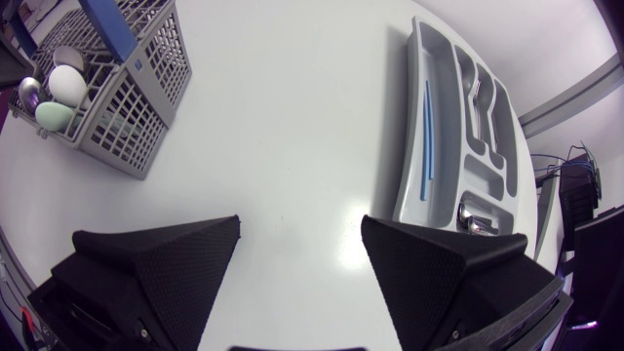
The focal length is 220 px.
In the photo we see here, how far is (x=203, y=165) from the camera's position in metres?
0.214

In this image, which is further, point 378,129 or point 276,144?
point 378,129

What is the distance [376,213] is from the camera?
239mm

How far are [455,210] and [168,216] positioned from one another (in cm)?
32.9

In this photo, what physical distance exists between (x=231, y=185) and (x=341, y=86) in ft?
0.611

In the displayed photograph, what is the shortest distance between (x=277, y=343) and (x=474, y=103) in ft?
1.692

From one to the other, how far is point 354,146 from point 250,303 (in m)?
0.208

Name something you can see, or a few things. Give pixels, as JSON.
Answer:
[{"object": "drawer organizer", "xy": [409, 127]}]

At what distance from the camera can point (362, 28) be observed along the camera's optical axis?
0.328 metres

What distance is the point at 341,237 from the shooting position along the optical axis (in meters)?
0.223

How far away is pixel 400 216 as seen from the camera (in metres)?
0.209

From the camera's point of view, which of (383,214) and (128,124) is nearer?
(128,124)

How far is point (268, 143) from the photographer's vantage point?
235 millimetres

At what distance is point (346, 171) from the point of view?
0.245 m

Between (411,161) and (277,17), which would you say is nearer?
(411,161)

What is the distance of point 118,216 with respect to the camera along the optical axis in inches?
6.94

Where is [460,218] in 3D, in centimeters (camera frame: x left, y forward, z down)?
(-22.1, 24.8, 7.7)

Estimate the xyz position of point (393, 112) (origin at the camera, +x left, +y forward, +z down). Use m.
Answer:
(-0.125, 0.285, -0.072)
